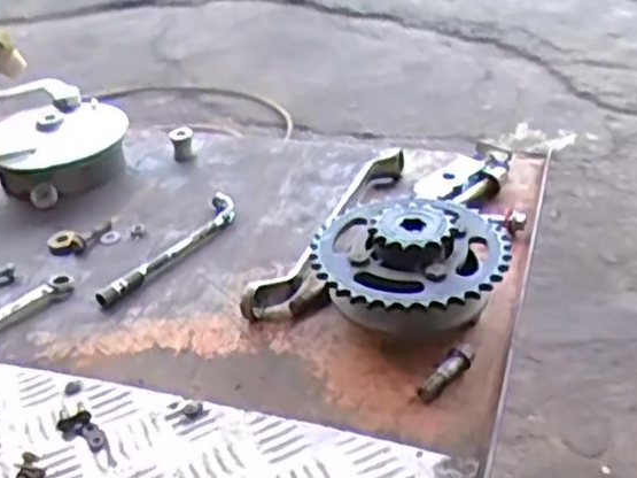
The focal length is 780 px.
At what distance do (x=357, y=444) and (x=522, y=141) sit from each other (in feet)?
4.738

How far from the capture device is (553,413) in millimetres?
1039

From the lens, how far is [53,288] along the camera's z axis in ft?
2.098

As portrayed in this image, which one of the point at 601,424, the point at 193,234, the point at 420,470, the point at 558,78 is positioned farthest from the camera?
the point at 558,78

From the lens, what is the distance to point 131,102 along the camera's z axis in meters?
2.106

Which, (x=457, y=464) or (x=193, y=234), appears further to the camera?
(x=193, y=234)

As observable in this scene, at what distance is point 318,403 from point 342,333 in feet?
0.209

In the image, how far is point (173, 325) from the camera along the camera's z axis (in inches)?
23.55

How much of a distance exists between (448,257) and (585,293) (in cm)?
75.8

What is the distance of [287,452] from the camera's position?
48.1cm

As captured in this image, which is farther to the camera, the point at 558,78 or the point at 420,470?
the point at 558,78

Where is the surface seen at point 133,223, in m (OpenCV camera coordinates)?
(-0.168, -0.014, 0.713)

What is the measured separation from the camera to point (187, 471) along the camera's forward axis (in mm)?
480

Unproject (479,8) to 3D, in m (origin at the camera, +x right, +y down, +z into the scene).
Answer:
(0.495, -0.709, 2.399)

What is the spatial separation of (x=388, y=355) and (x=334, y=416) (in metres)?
0.068

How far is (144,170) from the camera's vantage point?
2.691 ft

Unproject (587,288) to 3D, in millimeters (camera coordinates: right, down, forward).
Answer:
(427, 79, 1238)

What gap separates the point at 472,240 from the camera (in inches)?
22.48

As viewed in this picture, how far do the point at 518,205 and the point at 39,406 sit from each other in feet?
1.465

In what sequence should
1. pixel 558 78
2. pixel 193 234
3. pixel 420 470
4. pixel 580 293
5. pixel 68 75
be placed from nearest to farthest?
pixel 420 470 → pixel 193 234 → pixel 580 293 → pixel 558 78 → pixel 68 75

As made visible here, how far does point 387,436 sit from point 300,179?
337mm

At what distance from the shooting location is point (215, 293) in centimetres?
62.7

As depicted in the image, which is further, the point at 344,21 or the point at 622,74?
the point at 344,21
